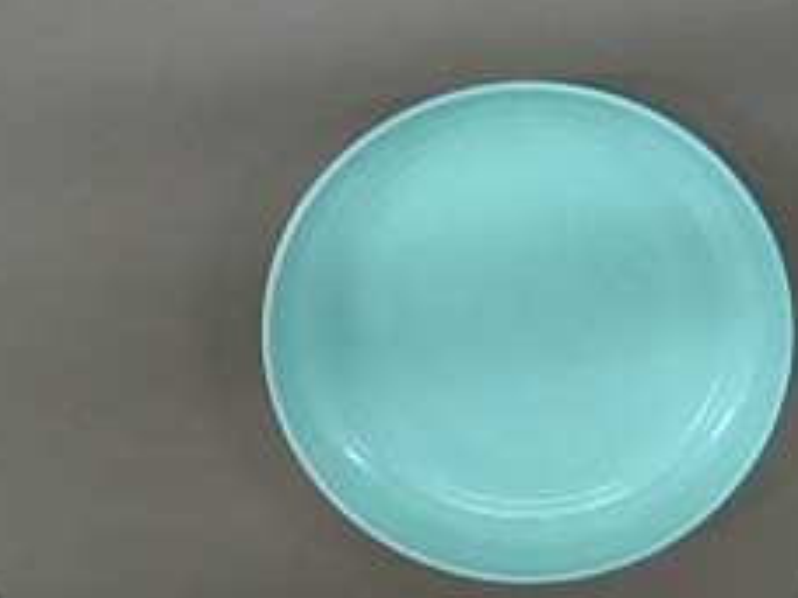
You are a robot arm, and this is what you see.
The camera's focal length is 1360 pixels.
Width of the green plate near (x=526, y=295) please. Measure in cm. Something like 19.5 cm.
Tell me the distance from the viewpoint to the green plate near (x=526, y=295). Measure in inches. It's about 20.6 in away.
